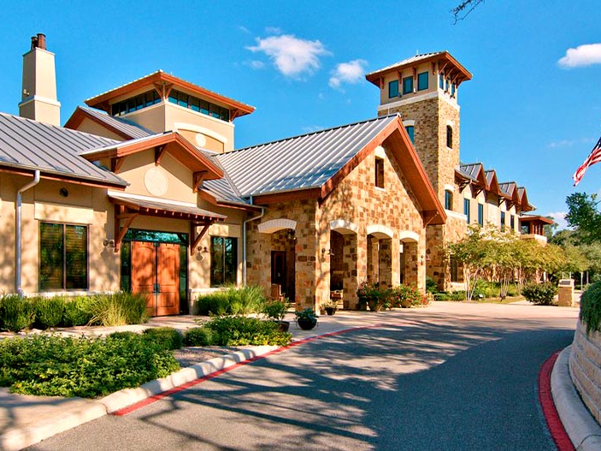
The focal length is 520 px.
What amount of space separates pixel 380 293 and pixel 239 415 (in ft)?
45.2

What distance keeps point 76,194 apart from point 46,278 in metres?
2.34

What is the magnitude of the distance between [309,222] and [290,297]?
22.3 ft

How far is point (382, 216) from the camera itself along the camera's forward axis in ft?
69.7

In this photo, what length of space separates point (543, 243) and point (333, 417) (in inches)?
1724

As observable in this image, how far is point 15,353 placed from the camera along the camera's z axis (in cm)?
733

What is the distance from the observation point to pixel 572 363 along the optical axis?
788 cm

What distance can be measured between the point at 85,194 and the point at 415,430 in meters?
11.3

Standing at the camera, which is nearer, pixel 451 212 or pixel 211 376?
pixel 211 376

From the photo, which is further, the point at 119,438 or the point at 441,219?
the point at 441,219

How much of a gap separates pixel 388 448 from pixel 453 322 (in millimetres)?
11830

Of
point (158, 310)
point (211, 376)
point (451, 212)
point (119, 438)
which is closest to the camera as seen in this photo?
point (119, 438)

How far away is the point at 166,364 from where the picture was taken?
785cm

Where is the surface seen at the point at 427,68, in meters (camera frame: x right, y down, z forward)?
(7.87, -9.73, 32.38)

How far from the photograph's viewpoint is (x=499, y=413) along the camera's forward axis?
651 centimetres

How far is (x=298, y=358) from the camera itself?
9870 mm

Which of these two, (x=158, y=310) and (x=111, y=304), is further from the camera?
(x=158, y=310)

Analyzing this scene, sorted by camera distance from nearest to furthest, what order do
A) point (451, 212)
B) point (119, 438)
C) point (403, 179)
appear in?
point (119, 438)
point (403, 179)
point (451, 212)

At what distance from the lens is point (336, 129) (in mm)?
22786

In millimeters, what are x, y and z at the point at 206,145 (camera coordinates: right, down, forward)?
(-5141, -4345, 28277)

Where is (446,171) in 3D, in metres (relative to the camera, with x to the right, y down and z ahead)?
(9.10, -3.35, 32.64)

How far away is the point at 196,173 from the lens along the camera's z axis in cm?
1750

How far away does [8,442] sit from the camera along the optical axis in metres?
4.92
